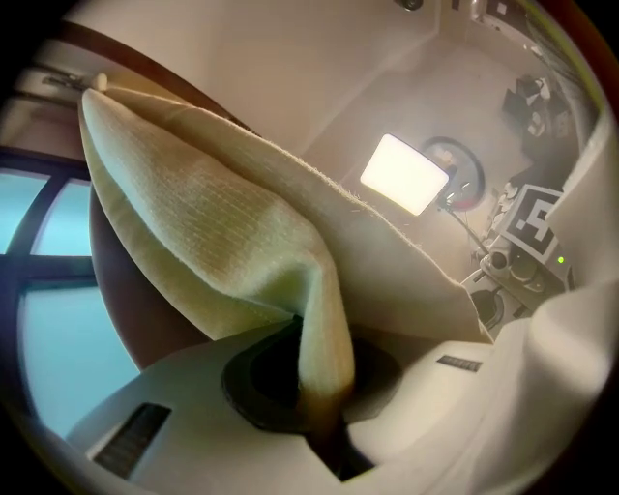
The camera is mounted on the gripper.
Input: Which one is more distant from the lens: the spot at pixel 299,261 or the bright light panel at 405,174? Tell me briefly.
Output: The bright light panel at 405,174, I'd say.
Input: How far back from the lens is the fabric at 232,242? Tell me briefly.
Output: Maybe 10.2 centimetres.
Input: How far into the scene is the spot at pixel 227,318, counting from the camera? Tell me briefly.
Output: Looks like 11.4 centimetres.
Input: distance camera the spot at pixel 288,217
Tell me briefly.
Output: 9.9 centimetres or so.
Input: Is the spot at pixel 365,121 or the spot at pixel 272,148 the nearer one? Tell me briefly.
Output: It looks like the spot at pixel 272,148 is nearer.
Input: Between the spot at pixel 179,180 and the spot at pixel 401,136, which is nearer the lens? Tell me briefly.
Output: The spot at pixel 179,180 is nearer.
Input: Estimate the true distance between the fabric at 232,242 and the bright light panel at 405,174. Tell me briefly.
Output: approx 83.7 centimetres
